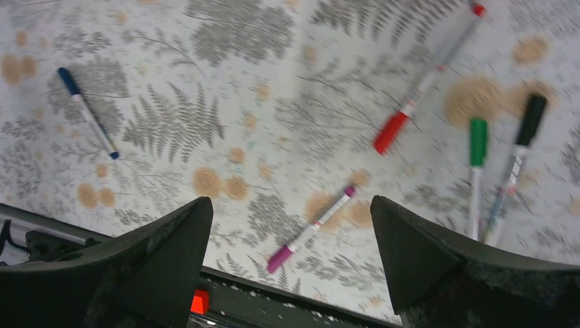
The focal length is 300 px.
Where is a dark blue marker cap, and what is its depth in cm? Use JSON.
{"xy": [63, 72], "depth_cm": 39.0}
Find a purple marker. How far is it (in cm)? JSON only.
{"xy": [295, 246], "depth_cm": 32.7}
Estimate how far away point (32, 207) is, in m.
0.484
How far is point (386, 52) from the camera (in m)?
0.268
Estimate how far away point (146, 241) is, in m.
0.088
